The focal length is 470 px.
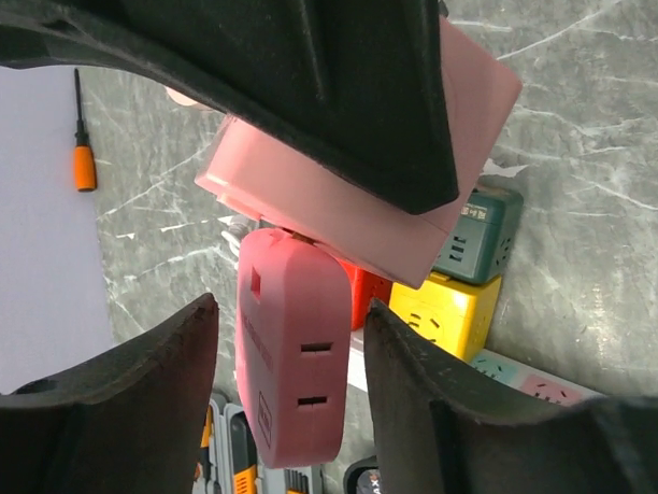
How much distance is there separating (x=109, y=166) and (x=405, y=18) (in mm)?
654

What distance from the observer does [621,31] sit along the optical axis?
0.30 m

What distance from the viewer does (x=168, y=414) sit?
0.10 m

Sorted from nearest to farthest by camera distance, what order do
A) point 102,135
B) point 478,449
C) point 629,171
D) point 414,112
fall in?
point 478,449 < point 414,112 < point 629,171 < point 102,135

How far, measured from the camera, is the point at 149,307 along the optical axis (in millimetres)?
619

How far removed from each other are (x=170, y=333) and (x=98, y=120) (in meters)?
0.66

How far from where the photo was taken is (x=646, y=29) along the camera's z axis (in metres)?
0.29

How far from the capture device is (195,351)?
0.12 metres

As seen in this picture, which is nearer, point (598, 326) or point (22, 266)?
point (598, 326)

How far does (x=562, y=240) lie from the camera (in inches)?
12.80

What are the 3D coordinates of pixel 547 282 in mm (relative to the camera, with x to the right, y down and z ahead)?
(154, 25, 333)

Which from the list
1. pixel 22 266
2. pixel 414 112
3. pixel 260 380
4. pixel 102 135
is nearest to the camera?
pixel 414 112

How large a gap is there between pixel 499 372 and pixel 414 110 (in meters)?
0.28

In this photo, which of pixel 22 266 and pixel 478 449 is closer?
pixel 478 449

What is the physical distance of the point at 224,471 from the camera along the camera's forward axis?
52.4 cm

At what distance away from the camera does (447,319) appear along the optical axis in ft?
1.01

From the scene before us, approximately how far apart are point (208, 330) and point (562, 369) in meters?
0.29

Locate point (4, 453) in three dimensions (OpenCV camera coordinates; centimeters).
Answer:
(-3.6, 2.3, 4.9)

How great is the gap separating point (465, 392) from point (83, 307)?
0.70 m

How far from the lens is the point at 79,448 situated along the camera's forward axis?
60mm

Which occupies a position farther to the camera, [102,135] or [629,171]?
[102,135]

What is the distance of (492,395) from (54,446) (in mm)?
63

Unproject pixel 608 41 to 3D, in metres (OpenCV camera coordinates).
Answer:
(0.177, -0.130, 0.300)
